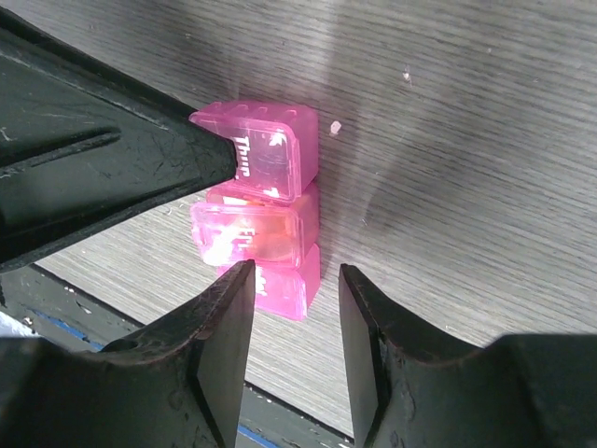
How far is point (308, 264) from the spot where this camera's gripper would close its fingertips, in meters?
0.009

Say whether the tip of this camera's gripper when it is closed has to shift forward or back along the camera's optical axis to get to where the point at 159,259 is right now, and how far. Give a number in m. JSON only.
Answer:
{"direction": "forward", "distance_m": 0.078}

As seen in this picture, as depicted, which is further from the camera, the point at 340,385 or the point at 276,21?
the point at 340,385

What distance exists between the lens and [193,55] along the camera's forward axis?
14.5 centimetres

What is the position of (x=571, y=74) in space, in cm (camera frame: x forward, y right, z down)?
(10.0, 6.9, -3.8)

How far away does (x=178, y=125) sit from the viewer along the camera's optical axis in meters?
0.117

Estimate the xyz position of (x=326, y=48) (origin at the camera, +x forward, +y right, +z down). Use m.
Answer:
(0.123, 0.009, -0.054)

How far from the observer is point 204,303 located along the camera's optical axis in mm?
102

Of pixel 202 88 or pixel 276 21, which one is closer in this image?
pixel 276 21

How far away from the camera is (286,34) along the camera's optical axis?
0.126 meters

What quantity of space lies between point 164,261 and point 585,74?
0.666 ft

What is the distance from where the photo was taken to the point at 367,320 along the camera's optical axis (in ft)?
0.292

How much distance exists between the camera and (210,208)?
0.475 feet

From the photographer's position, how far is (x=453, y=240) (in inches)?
5.52

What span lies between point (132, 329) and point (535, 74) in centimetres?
28.8

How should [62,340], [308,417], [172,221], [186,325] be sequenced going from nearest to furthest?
[186,325] → [172,221] → [308,417] → [62,340]

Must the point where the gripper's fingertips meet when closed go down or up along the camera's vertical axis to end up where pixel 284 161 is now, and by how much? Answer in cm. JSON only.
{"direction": "up", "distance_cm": 3.7}

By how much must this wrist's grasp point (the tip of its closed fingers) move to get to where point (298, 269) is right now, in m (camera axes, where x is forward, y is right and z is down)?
(0.001, 0.002, -0.001)

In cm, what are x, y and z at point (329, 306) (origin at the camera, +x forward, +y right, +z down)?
(18.8, 1.5, 3.8)

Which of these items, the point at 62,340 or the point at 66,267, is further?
the point at 62,340

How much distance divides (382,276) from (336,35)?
0.092 meters

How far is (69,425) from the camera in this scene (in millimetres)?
40

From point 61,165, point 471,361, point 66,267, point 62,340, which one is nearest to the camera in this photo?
point 471,361

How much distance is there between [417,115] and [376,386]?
8.4 cm

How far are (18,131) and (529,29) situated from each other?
0.431 ft

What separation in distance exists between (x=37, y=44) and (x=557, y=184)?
0.147 metres

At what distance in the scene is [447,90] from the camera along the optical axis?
11.5 cm
